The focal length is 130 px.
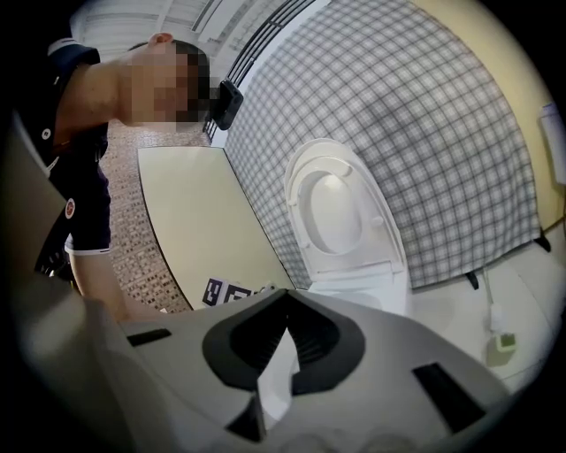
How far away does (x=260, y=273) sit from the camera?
1.141 metres

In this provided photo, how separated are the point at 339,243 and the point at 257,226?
91.2 centimetres

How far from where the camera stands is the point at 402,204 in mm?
479

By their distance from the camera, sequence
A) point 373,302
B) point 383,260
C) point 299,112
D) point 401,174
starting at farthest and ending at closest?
1. point 299,112
2. point 401,174
3. point 383,260
4. point 373,302

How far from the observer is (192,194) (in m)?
0.947

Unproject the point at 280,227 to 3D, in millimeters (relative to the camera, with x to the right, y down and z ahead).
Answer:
(-21, 20, 1103)

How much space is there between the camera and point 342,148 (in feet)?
1.271

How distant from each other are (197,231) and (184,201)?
0.263m

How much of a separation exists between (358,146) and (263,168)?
684mm

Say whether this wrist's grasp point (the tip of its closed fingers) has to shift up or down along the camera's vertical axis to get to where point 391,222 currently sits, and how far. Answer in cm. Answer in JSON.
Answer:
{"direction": "up", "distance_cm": 6.2}

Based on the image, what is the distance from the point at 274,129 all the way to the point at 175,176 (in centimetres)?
85.8

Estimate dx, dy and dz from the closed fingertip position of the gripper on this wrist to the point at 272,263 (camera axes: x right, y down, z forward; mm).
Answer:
(-95, 313, 1159)

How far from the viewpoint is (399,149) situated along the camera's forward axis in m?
0.409

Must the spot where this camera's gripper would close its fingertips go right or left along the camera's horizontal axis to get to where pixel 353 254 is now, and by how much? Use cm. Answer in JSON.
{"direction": "right", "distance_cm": 24.6}

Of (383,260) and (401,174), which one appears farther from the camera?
(401,174)

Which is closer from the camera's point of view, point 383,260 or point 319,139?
point 383,260

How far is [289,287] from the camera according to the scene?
129.2 centimetres

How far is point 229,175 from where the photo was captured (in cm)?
124.6

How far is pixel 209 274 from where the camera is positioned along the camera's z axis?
0.862 metres

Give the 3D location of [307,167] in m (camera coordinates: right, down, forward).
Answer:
(0.091, -0.219, 0.478)

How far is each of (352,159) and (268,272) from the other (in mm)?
1105

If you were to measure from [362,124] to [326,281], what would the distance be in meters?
0.701

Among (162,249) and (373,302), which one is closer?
(373,302)

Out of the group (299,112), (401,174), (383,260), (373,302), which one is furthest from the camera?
(299,112)

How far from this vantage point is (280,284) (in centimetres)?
124.0

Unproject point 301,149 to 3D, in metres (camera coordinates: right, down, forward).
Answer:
(0.074, -0.314, 0.511)

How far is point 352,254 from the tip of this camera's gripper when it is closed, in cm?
40.2
